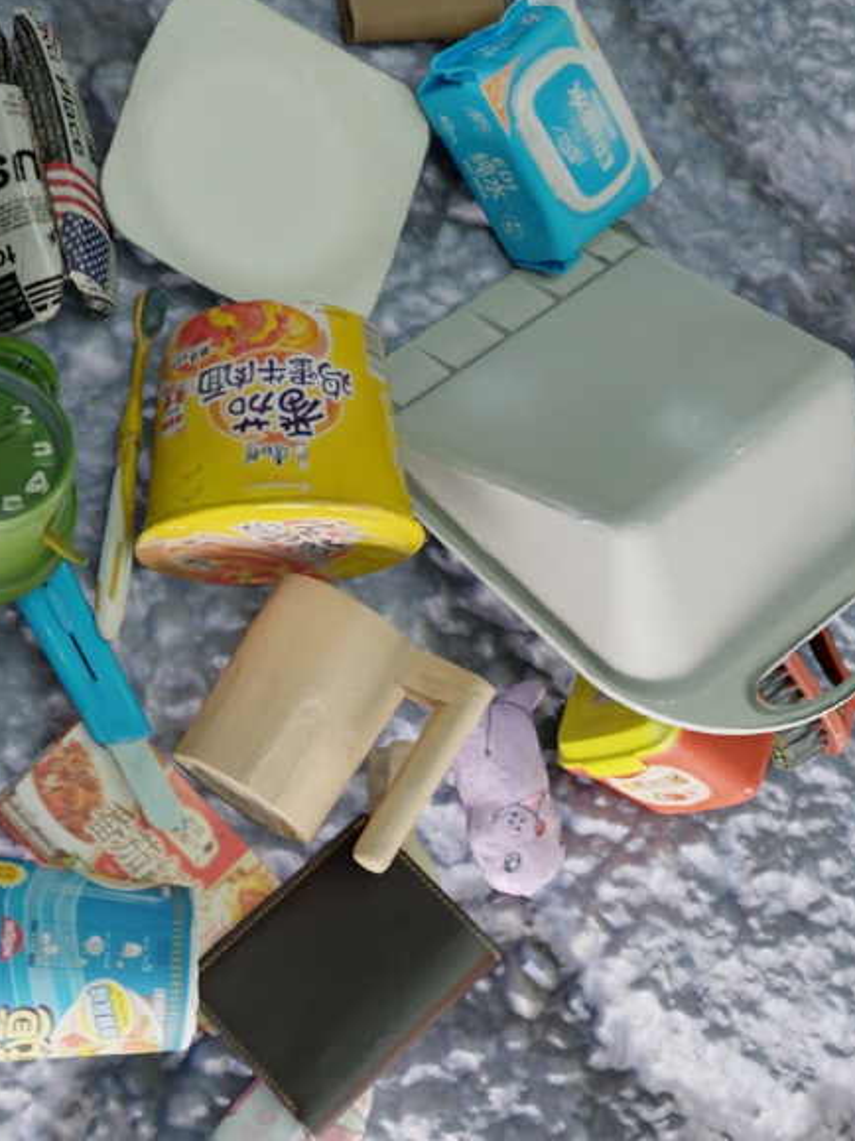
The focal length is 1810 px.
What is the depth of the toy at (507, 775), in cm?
92.5
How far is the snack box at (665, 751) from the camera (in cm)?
93.3
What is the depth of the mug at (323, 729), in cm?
86.4
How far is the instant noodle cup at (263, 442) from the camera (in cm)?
87.4
